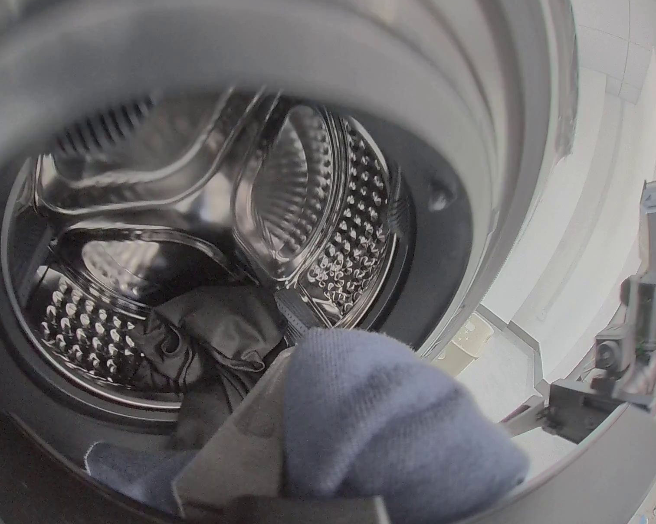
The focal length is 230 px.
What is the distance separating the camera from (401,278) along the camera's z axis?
7.83 inches

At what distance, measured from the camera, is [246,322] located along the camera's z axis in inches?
10.01

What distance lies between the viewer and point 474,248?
12.5 cm

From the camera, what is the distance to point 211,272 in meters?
0.350

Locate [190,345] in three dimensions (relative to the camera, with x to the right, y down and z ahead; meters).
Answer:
(-0.169, 0.109, 0.245)

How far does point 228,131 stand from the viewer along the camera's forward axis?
0.236m

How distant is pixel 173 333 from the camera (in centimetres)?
24.6

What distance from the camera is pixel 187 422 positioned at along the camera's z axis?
170 millimetres

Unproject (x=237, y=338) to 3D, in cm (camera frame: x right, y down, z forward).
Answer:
(-10.3, 9.0, 24.2)

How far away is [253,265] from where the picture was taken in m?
0.388

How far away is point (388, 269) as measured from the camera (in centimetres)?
21.5
